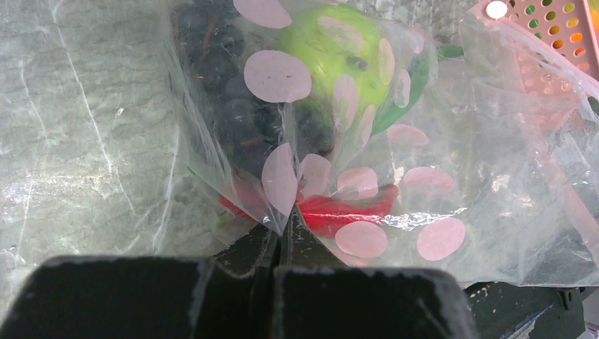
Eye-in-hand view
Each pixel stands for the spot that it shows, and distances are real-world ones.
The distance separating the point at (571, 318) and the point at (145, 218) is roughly 0.514m.
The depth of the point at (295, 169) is 0.127m.
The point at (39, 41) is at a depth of 0.160m.
